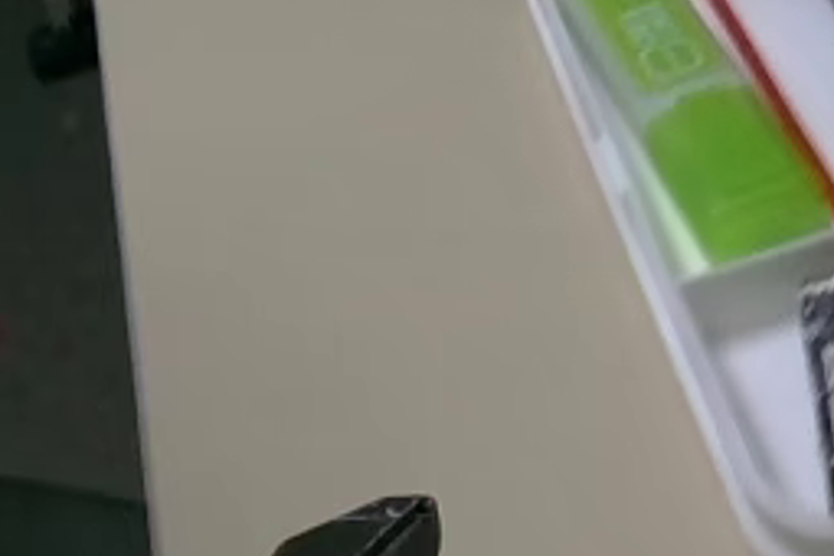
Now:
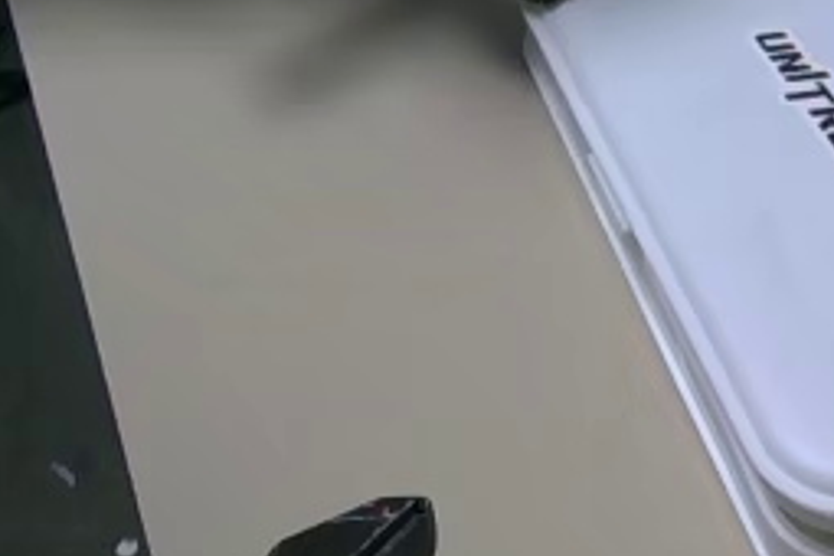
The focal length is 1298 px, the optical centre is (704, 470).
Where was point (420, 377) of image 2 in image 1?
[432, 329]
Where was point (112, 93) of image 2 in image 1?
[170, 28]
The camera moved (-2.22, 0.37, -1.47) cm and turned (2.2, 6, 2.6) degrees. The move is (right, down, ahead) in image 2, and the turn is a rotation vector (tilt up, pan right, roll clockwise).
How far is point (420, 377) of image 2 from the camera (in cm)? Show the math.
In image 1: (432, 329)
Lens distortion: small
Corrected for the turn = (432, 329) rotated by (-2.2, -6, -2.6) degrees = (282, 392)
Shift in x = 282 - 420 = -138 px
Pixels from centre = 282 - 704 = -422 px
Depth = (focal length * move right - pixels from centre * move ahead) / shift = (1298 * (-2.22) - (-422) * (-1.47)) / (-138) = (-2881.56 - 620.34) / (-138) = -3501.9 / (-138) = 25.4 cm
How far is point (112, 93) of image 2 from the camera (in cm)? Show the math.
In image 1: (170, 28)
Lens distortion: small
Corrected for the turn = (170, 28) rotated by (-2.2, -6, -2.6) degrees = (-8, 91)
Shift in x = -8 - 112 = -120 px
Pixels from centre = -8 - 704 = -712 px
Depth = (focal length * move right - pixels from centre * move ahead) / shift = (1298 * (-2.22) - (-712) * (-1.47)) / (-120) = (-2881.56 - 1046.64) / (-120) = -3928.2 / (-120) = 32.7 cm
